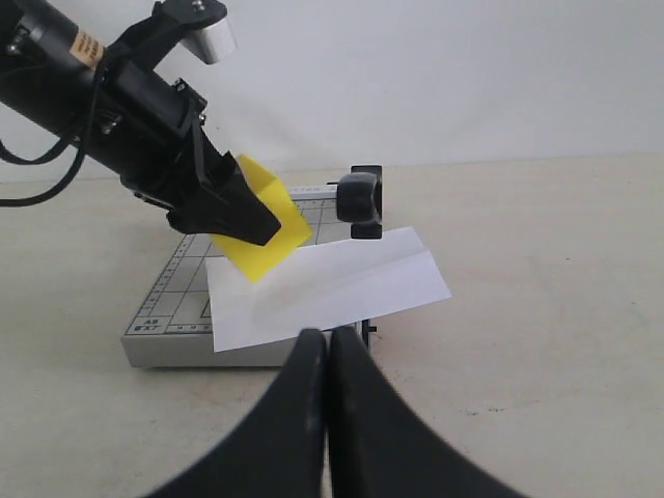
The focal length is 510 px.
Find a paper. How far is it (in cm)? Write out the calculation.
Pixel: (344, 282)
Opposite edges: (211, 305), (438, 270)
Size in pixels = √((438 − 211)² + (305 − 270)²) = 230 px
Actual size ≈ 17.8 cm
Depth = focal length × actual size / size in pixels = 510 × 17.8 / 230 = 39.5 cm
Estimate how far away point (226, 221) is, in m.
0.34
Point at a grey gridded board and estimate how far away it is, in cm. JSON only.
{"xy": [169, 334], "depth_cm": 37.8}
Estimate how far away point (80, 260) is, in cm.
55.2
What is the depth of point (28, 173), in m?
0.75
